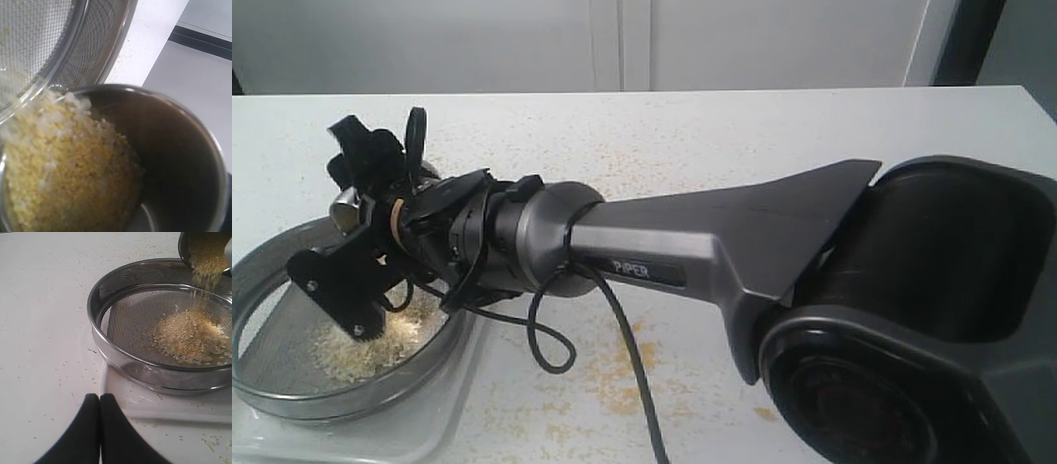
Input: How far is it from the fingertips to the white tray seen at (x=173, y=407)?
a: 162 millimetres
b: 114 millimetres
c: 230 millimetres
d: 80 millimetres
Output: a
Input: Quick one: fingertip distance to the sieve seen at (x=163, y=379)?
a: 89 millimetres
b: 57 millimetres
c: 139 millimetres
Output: c
